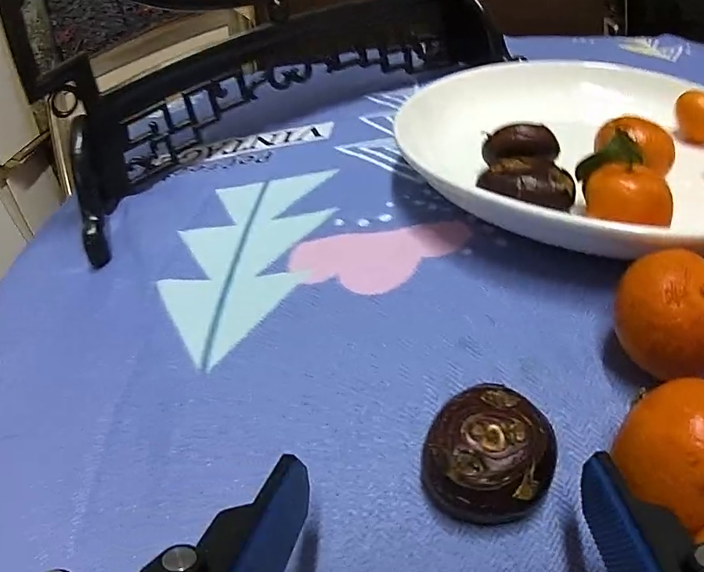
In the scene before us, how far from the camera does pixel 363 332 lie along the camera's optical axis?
0.638 feet

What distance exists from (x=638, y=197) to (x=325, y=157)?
0.218m

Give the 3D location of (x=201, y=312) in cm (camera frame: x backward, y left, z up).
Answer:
(-22.8, 7.4, -1.1)

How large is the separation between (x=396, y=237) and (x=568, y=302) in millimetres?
92

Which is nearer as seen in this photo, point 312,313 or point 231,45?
point 312,313

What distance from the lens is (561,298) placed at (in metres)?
0.185

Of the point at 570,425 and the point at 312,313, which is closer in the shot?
the point at 570,425

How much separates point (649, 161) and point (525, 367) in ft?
0.441

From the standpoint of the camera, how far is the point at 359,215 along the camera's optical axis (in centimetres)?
26.3

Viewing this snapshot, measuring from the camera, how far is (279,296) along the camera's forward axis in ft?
0.734

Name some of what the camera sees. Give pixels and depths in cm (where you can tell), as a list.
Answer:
- lone water chestnut (489, 454)
- blue tablecloth (141, 454): 17.2 cm

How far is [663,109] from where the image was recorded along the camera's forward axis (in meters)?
0.291

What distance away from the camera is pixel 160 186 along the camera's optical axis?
0.361 m

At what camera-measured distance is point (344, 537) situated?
0.131 metres

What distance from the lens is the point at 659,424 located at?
95mm

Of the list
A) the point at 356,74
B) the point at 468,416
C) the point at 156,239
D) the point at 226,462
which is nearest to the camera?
the point at 468,416

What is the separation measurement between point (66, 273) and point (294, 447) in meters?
0.249

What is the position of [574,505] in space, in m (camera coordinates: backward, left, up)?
(-0.120, -0.064, -0.064)
